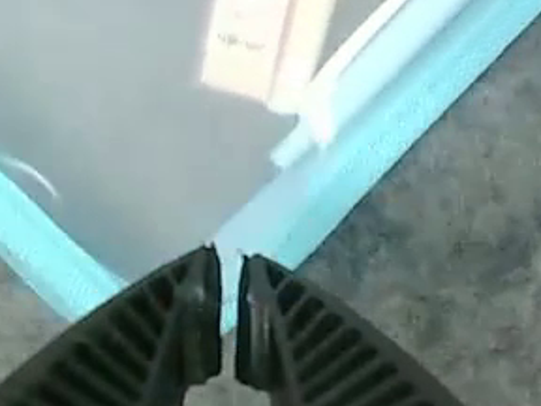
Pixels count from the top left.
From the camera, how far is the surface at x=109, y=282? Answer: 0.188 m
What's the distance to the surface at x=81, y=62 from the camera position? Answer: 0.195 m
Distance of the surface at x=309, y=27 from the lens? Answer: 0.203 m
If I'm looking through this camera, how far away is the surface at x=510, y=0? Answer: 0.205 m
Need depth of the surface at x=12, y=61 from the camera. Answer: 0.192 m
